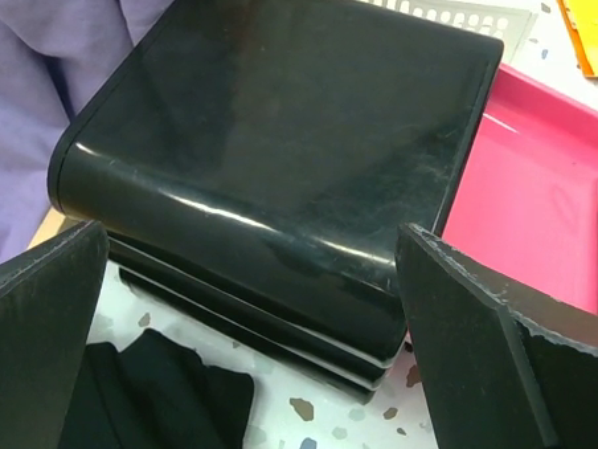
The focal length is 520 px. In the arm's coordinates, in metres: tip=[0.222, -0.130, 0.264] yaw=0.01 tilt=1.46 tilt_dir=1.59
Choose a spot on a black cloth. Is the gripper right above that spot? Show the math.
Black cloth: at (147, 404)
Spot straight below the gripper: (295, 396)
Gap right in the picture ≈ -0.085 m
Gap up in the picture ≈ -0.013 m
Picture right, in the arm's axes = (cos(yaw), sin(yaw)) = (cos(0.01), sin(0.01)) = (1.000, 0.010)
Picture up, in the arm's axes = (-sin(yaw), cos(yaw)) = (-0.010, 1.000)
Move = gap right × picture right + gap up × picture up = -0.085 × (1.000, 0.010) + (-0.013) × (-0.010, 1.000) = (-0.085, -0.014) m
New position = tip + move = (0.222, -0.130) + (-0.085, -0.014) = (0.137, -0.144) m
Distance to move = √((-0.085)² + (-0.014)²) = 0.086 m
Lined up (within 0.02 m)? 0.086 ≥ 0.02, so no
